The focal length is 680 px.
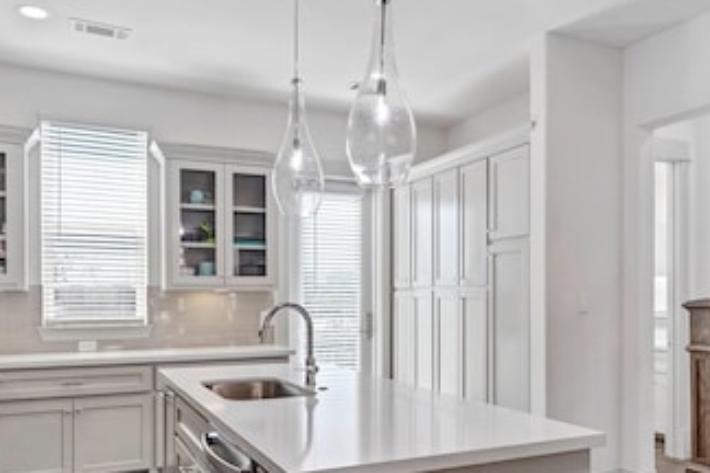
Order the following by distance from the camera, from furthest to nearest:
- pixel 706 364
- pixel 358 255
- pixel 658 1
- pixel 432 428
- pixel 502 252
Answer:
pixel 358 255 → pixel 502 252 → pixel 658 1 → pixel 706 364 → pixel 432 428

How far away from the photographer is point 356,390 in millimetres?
2827

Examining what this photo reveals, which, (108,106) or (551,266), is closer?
(551,266)

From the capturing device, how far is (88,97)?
209 inches

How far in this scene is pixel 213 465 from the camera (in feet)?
7.45

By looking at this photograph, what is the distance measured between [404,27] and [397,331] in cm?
279

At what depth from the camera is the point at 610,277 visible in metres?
4.36

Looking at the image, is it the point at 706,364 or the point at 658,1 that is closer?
the point at 706,364

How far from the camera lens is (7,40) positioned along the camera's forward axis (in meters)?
4.61

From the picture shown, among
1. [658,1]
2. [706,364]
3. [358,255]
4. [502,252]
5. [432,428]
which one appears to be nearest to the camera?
[432,428]

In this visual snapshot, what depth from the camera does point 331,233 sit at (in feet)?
20.2

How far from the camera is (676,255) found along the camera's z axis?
5158 millimetres

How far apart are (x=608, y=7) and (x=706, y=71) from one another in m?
0.69

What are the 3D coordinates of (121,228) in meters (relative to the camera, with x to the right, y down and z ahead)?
(-1.72, -0.04, 5.18)

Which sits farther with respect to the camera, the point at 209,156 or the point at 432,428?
the point at 209,156

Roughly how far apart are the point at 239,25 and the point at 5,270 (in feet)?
7.58

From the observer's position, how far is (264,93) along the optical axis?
18.4 ft

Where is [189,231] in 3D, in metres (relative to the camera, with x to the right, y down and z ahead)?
(-1.26, -0.02, 5.33)

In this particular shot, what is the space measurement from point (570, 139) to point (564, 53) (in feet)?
1.78

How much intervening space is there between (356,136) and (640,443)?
118 inches

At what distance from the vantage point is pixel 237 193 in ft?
18.0

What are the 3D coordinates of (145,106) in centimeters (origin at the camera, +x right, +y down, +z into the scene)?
(-161, -99, 550)

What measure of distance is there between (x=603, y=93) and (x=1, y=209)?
4136 millimetres
